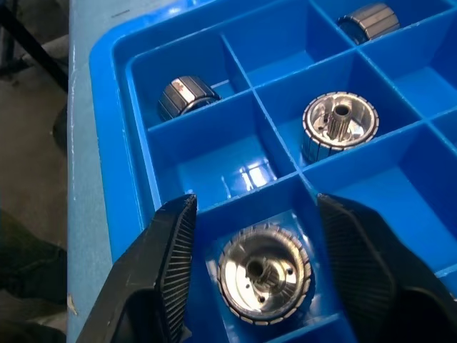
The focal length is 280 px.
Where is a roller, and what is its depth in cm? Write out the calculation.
Location: (265, 276)
Edge pixels: (237, 235), (291, 314)
Span in the image = √((291 - 237)² + (314 - 235)²) = 96 px
Actual span ≈ 3.4 cm
Distance from the camera = focal length × actual span / span in the image = 280 × 3.4 / 96 = 9.9 cm
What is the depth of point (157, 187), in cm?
11.5
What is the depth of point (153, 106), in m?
0.172
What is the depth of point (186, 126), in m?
0.139
